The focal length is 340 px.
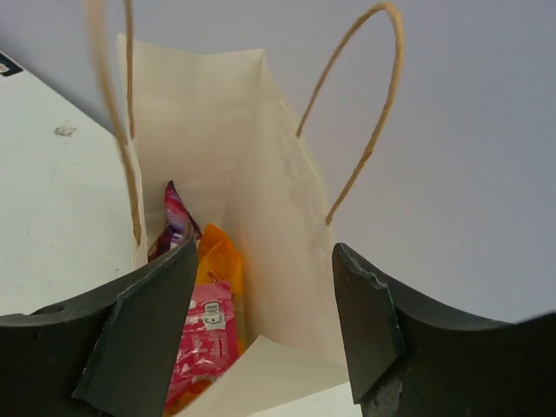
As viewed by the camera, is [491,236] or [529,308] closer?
[491,236]

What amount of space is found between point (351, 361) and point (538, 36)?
0.872 feet

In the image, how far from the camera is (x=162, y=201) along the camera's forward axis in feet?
1.417

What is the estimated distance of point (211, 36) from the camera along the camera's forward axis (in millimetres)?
377

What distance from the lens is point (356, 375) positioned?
0.111 metres

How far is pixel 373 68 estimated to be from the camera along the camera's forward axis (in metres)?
0.309

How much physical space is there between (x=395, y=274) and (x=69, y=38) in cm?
57.8

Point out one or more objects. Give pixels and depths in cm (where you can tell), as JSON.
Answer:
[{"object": "paper bag", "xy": [260, 173], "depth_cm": 31.6}, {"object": "purple-and-white pack", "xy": [176, 219], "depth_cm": 41.7}, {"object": "red-pink sachet", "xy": [201, 338]}, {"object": "orange-yellow bag", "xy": [219, 254], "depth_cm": 41.6}]

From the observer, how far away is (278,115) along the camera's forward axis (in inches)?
10.87

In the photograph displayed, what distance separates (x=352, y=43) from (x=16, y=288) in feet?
1.529

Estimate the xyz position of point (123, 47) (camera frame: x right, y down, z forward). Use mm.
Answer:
(-113, -122, 246)

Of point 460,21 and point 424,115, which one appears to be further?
point 424,115

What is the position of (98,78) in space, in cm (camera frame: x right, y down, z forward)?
(-28.0, -21.0, 52.5)

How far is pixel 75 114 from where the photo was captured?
58.1cm

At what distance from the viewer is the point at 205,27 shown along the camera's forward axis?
374 millimetres

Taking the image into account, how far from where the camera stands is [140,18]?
1.350 feet

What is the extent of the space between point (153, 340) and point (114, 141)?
0.555 m

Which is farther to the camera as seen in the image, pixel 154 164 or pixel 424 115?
pixel 154 164
